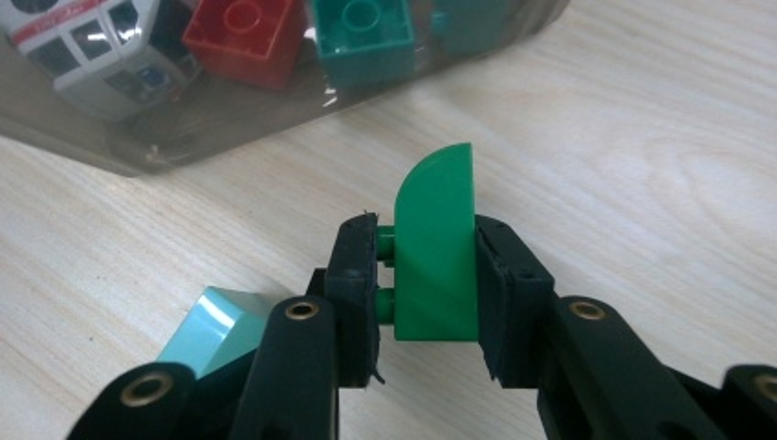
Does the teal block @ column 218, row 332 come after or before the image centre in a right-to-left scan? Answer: After.
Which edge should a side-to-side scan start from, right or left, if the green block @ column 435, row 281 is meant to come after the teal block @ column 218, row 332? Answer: Left.
